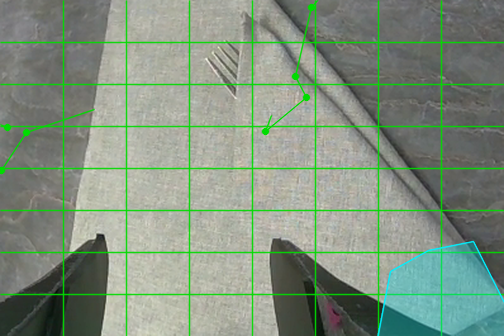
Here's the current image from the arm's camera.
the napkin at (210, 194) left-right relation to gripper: right
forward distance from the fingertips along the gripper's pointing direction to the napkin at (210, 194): 15.0 cm
